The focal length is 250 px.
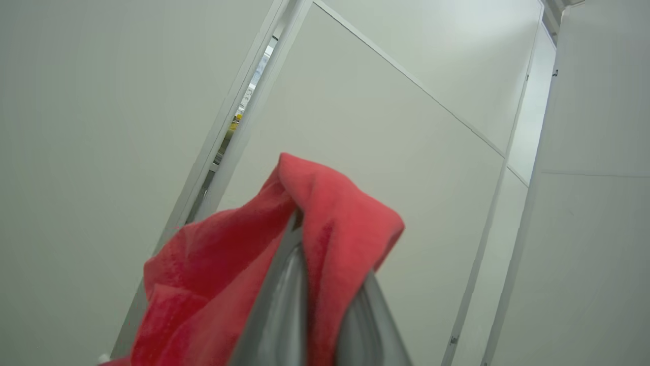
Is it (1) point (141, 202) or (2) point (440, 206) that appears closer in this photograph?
(1) point (141, 202)

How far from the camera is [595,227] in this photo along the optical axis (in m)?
0.703

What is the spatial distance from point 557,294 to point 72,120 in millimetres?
1283

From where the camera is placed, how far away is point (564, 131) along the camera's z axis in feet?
2.718

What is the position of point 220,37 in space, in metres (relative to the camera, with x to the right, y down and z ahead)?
(-0.222, -0.311, 0.532)

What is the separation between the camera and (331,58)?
64.4 cm

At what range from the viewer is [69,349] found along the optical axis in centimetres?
43.5

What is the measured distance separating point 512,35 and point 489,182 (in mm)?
644

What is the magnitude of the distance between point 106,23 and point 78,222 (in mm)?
369

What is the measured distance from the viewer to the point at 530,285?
77.9 cm

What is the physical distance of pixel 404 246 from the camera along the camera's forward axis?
827 mm

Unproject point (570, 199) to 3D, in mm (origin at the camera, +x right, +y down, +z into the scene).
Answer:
(801, 61, 771)

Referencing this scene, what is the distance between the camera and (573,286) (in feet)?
2.293

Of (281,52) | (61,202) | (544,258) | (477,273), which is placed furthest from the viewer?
(477,273)

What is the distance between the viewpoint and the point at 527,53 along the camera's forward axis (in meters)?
1.110

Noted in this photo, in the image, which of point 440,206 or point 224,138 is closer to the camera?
point 224,138

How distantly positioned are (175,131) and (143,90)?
0.093m

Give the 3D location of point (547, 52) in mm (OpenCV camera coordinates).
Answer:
(1120, -640, 1184)

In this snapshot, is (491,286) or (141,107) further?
(491,286)

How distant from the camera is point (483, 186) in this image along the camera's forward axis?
101.6cm

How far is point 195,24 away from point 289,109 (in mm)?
257

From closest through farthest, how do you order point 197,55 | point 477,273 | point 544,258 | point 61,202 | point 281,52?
point 61,202 < point 197,55 < point 281,52 < point 544,258 < point 477,273

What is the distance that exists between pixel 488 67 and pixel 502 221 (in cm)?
65.3
